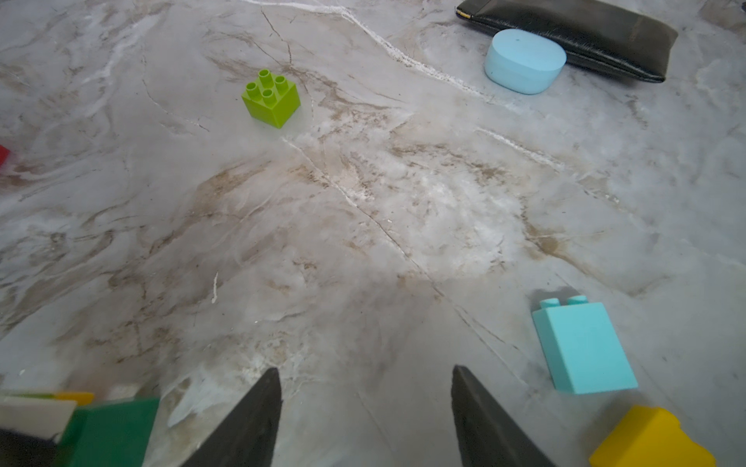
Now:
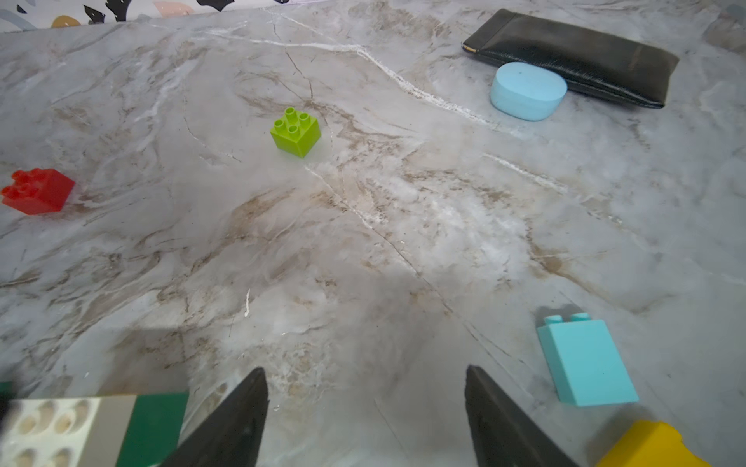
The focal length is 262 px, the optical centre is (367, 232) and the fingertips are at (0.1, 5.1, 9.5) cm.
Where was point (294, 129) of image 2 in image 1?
[269, 93]
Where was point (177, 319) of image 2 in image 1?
[133, 307]
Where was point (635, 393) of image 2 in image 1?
[634, 379]
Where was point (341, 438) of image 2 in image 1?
[321, 435]
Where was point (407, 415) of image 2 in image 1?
[393, 407]
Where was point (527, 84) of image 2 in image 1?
[524, 52]
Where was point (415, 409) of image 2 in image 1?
[402, 401]
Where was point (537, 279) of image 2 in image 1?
[533, 261]
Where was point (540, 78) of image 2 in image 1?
[538, 47]
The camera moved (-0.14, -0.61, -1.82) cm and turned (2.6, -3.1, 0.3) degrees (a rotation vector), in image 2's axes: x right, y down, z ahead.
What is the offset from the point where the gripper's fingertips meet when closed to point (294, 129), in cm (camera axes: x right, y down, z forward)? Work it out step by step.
In image 1: (269, 93)
Lens distortion: small, but non-square pixels can throw off triangulation
Depth by eye ≈ 23.1 cm
Right of the camera ≈ -6.4 cm
Down from the camera ≈ -8.4 cm
From the fingertips = (right, down, depth) - fingertips = (-6.4, -8.4, 23.1) - (0.1, 5.1, 9.5) = (-6.5, -13.5, 13.6) cm
Would closing now pinch that exact spot? no
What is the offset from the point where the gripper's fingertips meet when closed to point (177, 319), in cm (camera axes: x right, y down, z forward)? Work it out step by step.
In image 1: (133, 307)
Lens distortion: small
Without the rotation = (133, 307) rotated by (-2.6, 3.1, -0.3) degrees = (155, 317)
Disparity in x = 155 - 177 = -22 px
Pixels from centre = 155 - 367 = -212 px
Depth = (focal length × move right - pixels from centre × move ahead) / disparity = (262 × (-0.14) - (-212) × (-1.82)) / (-22) = (-36.68 - 385.84) / (-22) = -422.52 / (-22) = 19.2 cm
Right of the camera ≈ -13.9 cm
Down from the camera ≈ 6.0 cm
From the fingertips = (right, down, depth) - fingertips = (-13.9, 6.0, 19.2) - (0.1, 5.1, 9.5) = (-14.0, 0.9, 9.7) cm
Would closing now pinch that exact spot? no
